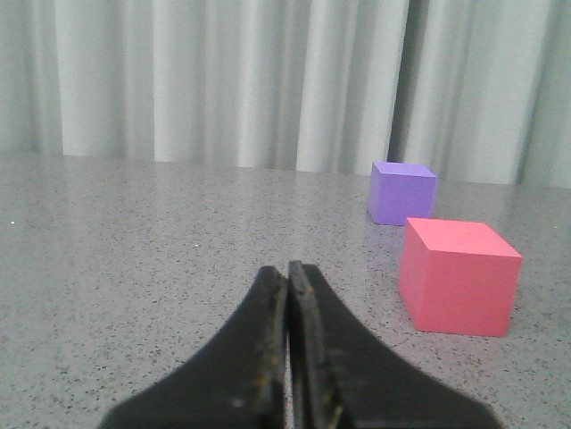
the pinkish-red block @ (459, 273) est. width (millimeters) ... 81
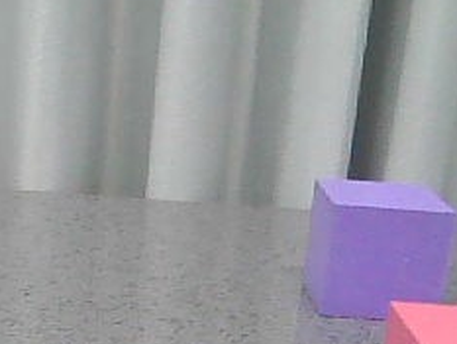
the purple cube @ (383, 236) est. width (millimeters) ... 71
